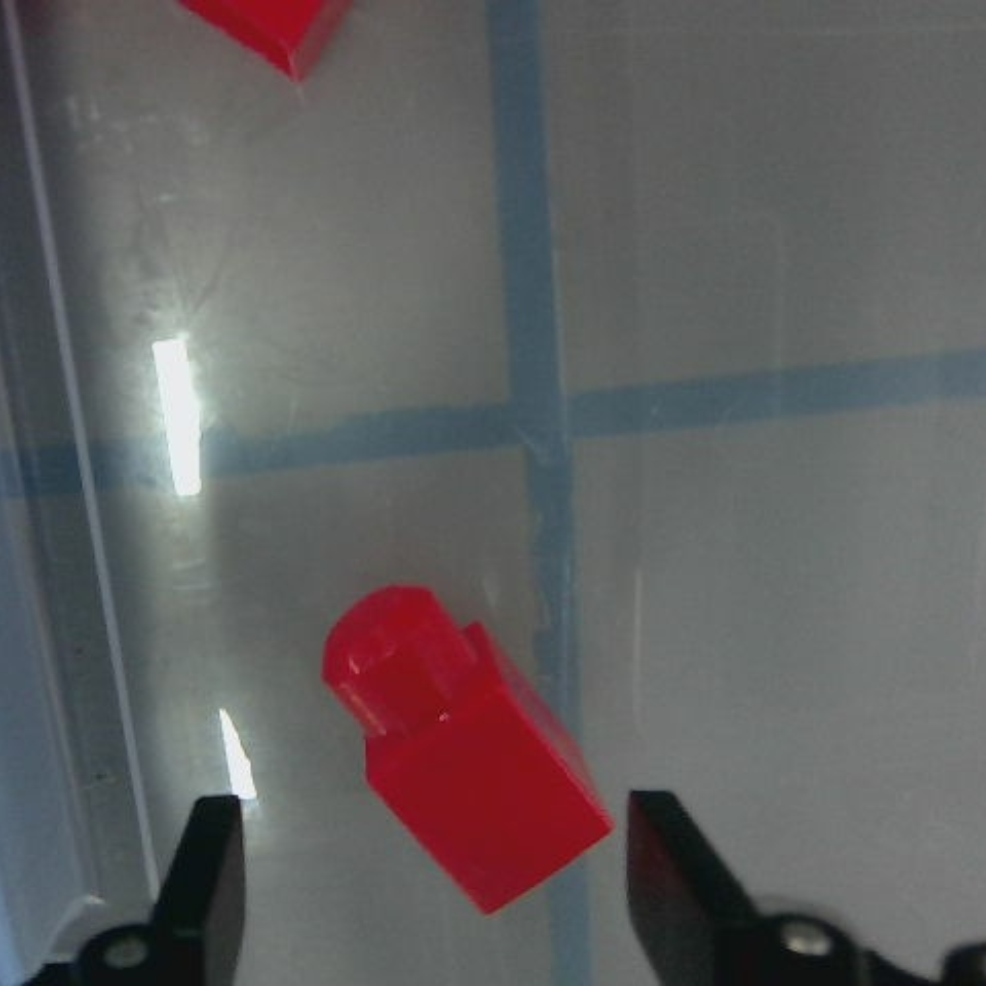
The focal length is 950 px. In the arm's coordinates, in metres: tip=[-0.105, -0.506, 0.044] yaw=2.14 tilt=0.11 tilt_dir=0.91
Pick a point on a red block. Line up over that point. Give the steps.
Red block: pixel (469, 752)
Where the gripper would land: (424, 794)
Offset right in the picture ≈ 0.008 m
Offset up in the picture ≈ 0.008 m
Picture right, in the arm's axes = (cos(yaw), sin(yaw)) = (cos(2.14), sin(2.14)) = (-0.539, 0.842)
Picture up, in the arm's axes = (-sin(yaw), cos(yaw)) = (-0.842, -0.539)
Move = offset right × picture right + offset up × picture up = 0.008 × (-0.539, 0.842) + 0.008 × (-0.842, -0.539) = (-0.011, 0.002) m
Target = tip + move = (-0.105, -0.506) + (-0.011, 0.002) = (-0.116, -0.504) m
Length of the move = √((-0.011)² + 0.002²) = 0.011 m
Lined up to begin with (within 0.02 m)? 0.011 < 0.02, so yes
